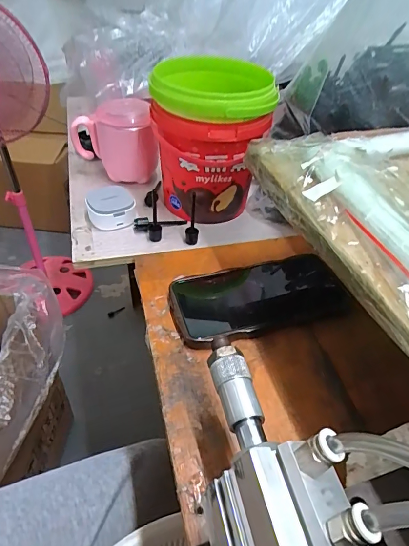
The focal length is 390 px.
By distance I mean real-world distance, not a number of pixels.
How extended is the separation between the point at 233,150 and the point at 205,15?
0.357 meters

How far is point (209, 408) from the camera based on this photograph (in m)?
0.301

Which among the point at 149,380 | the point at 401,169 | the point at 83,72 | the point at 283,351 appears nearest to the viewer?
the point at 401,169

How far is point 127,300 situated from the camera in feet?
4.383

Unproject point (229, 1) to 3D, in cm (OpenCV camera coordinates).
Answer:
(3.3, -35.1, 50.9)

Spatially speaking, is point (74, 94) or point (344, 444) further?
point (74, 94)

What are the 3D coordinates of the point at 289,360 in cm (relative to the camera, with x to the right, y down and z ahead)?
(7.2, 7.4, 33.5)

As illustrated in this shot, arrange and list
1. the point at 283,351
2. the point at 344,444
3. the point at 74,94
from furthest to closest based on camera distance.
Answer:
the point at 74,94, the point at 283,351, the point at 344,444

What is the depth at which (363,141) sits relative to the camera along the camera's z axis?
31.3 cm

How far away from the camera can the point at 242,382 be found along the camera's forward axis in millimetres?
236

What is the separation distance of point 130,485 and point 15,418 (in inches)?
9.14

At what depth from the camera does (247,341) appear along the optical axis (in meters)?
0.347

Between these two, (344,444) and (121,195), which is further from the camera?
(121,195)

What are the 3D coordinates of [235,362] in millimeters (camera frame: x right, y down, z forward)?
(19, 56, 246)

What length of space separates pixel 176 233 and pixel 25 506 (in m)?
0.319

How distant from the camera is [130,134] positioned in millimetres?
481

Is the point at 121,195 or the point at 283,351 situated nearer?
the point at 283,351

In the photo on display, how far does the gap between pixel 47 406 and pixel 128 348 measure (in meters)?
0.392

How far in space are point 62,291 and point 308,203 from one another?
1191 millimetres

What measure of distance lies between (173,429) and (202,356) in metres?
0.068

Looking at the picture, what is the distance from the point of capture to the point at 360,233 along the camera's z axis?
24.0 centimetres

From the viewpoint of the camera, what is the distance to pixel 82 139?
0.586 meters

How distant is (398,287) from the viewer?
20.8 cm
